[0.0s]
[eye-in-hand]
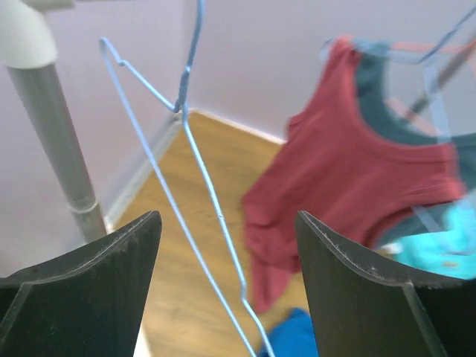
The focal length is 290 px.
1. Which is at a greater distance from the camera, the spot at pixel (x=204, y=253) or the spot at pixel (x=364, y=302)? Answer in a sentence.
The spot at pixel (x=204, y=253) is farther.
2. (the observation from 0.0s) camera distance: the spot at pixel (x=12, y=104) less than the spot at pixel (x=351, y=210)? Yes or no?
yes
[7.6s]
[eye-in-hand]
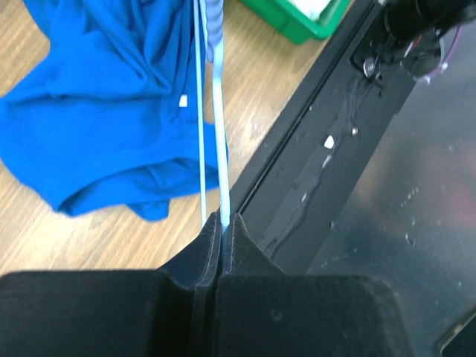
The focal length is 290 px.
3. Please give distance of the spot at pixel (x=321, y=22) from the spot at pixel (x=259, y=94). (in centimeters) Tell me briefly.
roughly 11.8cm
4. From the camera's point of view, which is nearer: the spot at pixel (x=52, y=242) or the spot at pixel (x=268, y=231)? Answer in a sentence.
The spot at pixel (x=52, y=242) is closer.
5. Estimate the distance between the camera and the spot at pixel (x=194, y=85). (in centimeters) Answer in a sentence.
It's 34.6cm away.
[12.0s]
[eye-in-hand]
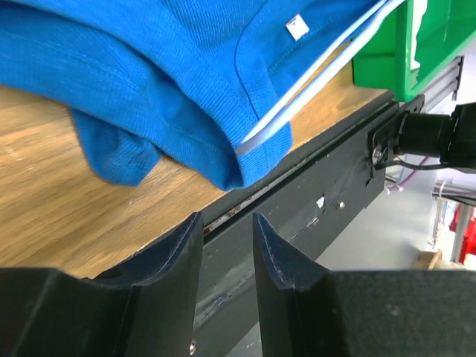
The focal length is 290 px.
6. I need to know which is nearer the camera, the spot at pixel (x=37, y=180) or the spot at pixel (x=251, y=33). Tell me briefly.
Looks like the spot at pixel (x=37, y=180).
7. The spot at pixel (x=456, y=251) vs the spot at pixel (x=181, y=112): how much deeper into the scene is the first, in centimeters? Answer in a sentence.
It's 101.3cm deeper.
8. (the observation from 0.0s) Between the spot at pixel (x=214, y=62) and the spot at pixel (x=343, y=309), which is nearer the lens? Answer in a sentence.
The spot at pixel (x=343, y=309) is nearer the lens.
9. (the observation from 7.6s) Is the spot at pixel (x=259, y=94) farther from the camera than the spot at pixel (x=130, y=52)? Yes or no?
yes
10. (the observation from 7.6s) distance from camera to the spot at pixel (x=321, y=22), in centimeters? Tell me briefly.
Estimated at 36.4cm.
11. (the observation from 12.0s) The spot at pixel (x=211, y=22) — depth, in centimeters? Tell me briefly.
Around 14.9cm.
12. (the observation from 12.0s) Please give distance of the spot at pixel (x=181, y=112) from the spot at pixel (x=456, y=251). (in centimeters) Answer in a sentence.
I'd say 141.1cm.
